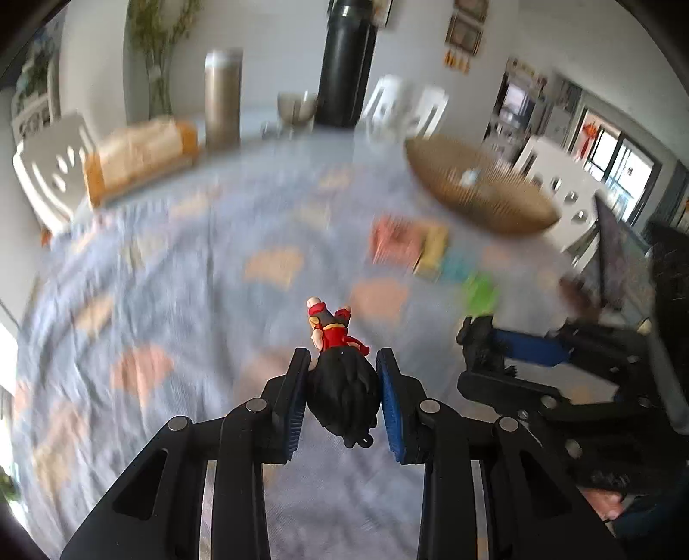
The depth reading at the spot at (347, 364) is 10.3 cm.
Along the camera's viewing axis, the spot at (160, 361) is 14.4 cm out.
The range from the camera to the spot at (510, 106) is 274.5 cm.
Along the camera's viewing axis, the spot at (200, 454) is 6.2 cm out.
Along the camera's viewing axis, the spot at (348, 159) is 42.7 cm out.
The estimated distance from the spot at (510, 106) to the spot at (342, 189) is 446.8 cm.
